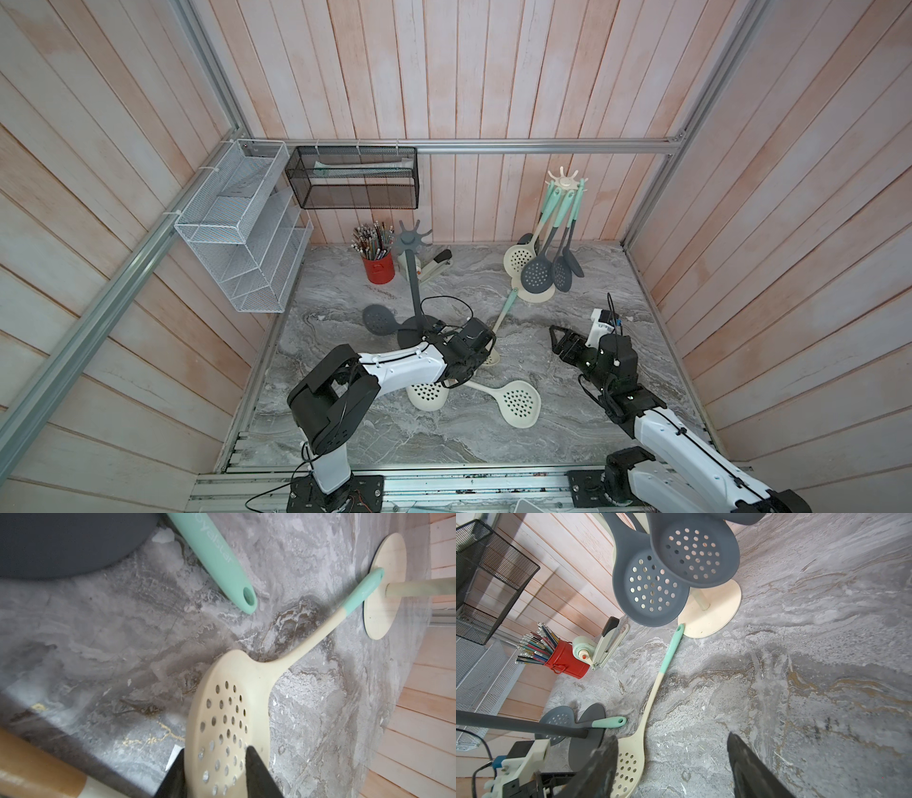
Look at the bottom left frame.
**Question:** Given 60 mm, is the point at [136, 777] nearer the camera than that? (yes/no)
**Answer:** No

**Question:** Given 33 mm, is the point at [74, 657] nearer the camera than that? (yes/no)
**Answer:** No

**Question:** Given 52 mm, is the point at [59, 527] nearer the camera than that? (yes/no)
**Answer:** No

**Question:** Given 200 mm, is the point at [406, 630] nearer the camera than that? (yes/no)
**Answer:** No

